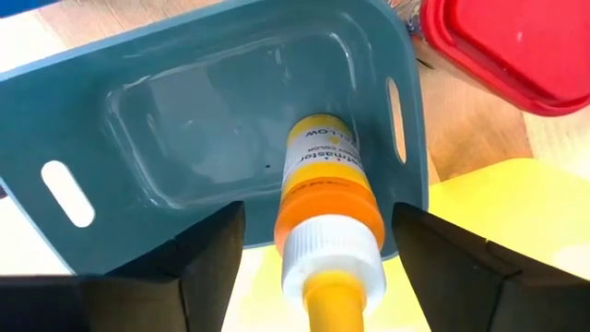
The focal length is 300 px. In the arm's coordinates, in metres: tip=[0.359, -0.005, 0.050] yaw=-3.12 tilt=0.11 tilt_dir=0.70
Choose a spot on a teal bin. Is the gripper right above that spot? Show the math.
Teal bin: pixel (162, 109)
Where the gripper would land: (322, 215)
Gap right in the picture ≈ -0.085 m
Gap up in the picture ≈ 0.023 m
Picture right, in the arm's axes = (cos(yaw), sin(yaw)) = (cos(-3.12), sin(-3.12)) = (-1.000, -0.022)
Picture up, in the arm's axes = (-sin(yaw), cos(yaw)) = (0.022, -1.000)
Move = gap right × picture right + gap up × picture up = -0.085 × (-1.000, -0.022) + 0.023 × (0.022, -1.000) = (0.086, -0.021) m
New position = tip + move = (0.359, -0.005) + (0.086, -0.021) = (0.445, -0.026) m
Distance to move = √(0.086² + (-0.021)²) = 0.089 m
Lined up (within 0.02 m)? 0.089 ≥ 0.02, so no
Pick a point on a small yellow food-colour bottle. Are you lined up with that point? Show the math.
Small yellow food-colour bottle: pixel (328, 226)
Where the gripper would land: (322, 215)
Gap right in the picture ≈ 0.001 m
Gap up in the picture ≈ 0.014 m, after correcting for the viewing angle (in raw pixels, the point is below the landing spot)
Picture right, in the arm's axes = (cos(yaw), sin(yaw)) = (cos(-3.12), sin(-3.12)) = (-1.000, -0.022)
Picture up, in the arm's axes = (-sin(yaw), cos(yaw)) = (0.022, -1.000)
Move = gap right × picture right + gap up × picture up = 0.001 × (-1.000, -0.022) + 0.014 × (0.022, -1.000) = (-0.001, -0.014) m
New position = tip + move = (0.359, -0.005) + (-0.001, -0.014) = (0.358, -0.019) m
Distance to move = √((-0.001)² + (-0.014)²) = 0.014 m
Lined up (within 0.02 m)? 0.014 < 0.02, so yes
